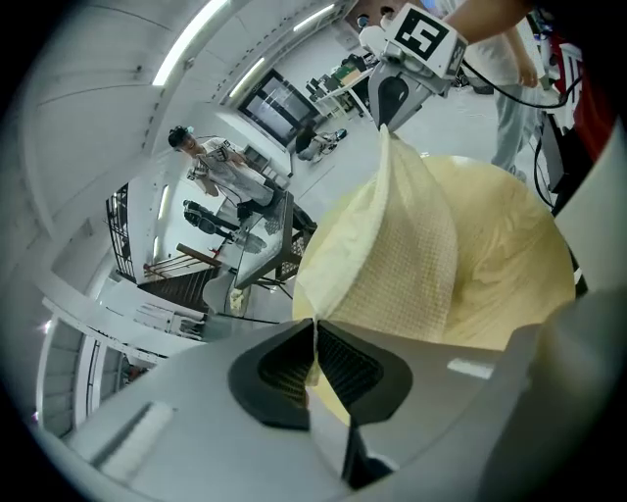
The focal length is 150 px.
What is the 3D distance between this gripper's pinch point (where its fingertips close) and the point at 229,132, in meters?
4.14

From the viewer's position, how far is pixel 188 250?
334.4 centimetres

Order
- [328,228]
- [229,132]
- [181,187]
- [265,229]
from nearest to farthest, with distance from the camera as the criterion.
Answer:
1. [328,228]
2. [265,229]
3. [229,132]
4. [181,187]

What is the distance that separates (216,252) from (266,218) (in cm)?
527.0

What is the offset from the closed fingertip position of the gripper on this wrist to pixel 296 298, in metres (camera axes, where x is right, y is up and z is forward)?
(-0.056, -0.100, 0.312)

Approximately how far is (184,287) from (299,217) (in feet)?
15.32

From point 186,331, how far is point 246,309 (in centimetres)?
295.5

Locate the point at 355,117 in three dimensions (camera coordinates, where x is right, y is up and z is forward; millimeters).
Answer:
(993, 3037, 2715)

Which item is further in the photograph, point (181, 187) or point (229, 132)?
point (181, 187)

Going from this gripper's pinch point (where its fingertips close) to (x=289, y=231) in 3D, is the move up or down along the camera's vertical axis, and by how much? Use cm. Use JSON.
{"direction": "up", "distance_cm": 14.3}

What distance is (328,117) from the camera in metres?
4.20

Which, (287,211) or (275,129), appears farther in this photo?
(275,129)

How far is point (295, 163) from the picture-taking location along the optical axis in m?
4.00

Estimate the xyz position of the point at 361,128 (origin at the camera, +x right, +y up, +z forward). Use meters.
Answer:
(0.915, 2.192, 2.230)

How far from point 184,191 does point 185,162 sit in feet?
2.81

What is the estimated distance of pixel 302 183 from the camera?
2889 mm

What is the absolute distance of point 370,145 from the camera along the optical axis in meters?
1.83

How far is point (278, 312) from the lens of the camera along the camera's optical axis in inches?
66.36

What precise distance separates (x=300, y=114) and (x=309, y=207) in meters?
4.80

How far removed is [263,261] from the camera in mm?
858

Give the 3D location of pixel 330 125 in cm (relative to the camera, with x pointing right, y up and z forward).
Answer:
(51.7, 348.3, 352.7)

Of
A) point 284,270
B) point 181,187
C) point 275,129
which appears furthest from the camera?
point 275,129

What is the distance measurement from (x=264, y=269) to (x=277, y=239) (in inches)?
7.65

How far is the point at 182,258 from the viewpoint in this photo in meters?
3.61

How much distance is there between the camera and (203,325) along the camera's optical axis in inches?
120.20

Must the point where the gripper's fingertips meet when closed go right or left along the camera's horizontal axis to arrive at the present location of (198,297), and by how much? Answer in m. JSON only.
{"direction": "left", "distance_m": 3.121}

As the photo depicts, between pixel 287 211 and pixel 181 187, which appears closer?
pixel 287 211
